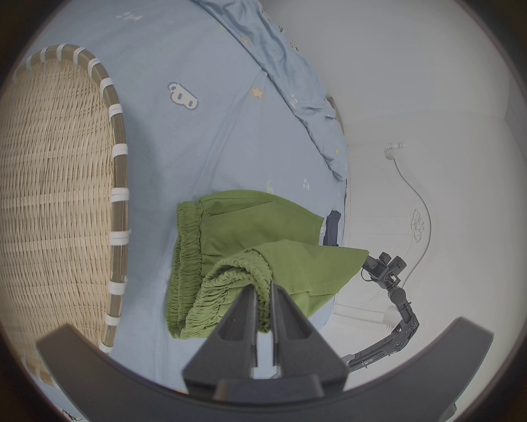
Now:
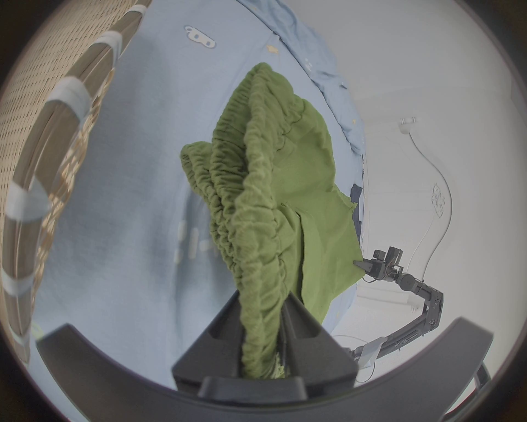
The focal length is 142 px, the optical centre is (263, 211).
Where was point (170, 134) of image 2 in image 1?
[158, 207]
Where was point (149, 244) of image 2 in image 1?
[147, 283]
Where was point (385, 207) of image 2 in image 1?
[364, 230]
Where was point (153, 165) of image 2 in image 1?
[147, 232]
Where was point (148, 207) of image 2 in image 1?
[146, 260]
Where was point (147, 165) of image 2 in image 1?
[144, 232]
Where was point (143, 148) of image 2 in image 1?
[140, 220]
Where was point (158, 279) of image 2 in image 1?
[153, 304]
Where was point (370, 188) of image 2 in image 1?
[351, 211]
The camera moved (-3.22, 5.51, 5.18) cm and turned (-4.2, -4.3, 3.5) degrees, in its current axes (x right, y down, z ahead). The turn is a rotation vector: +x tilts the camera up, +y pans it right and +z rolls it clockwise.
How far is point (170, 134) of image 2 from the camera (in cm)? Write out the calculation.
In image 1: (158, 207)
Lens distortion: too large to triangulate
Depth by eye ≈ 9.6 cm
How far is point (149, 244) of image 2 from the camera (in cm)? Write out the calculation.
In image 1: (147, 283)
Lens distortion: too large to triangulate
Depth by eye ≈ 8.6 cm
